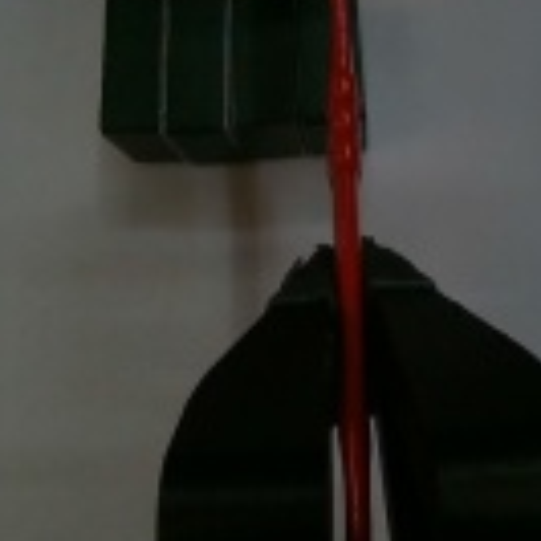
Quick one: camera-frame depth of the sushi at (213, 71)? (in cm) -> I'd say 20.2 centimeters.
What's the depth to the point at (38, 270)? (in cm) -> Roughly 24.6 centimeters from the viewpoint.
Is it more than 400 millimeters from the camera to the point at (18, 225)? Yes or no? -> no
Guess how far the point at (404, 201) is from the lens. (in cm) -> About 22.7 centimeters from the camera.
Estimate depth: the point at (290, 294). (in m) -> Around 0.113 meters.
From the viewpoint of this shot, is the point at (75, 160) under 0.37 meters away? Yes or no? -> yes
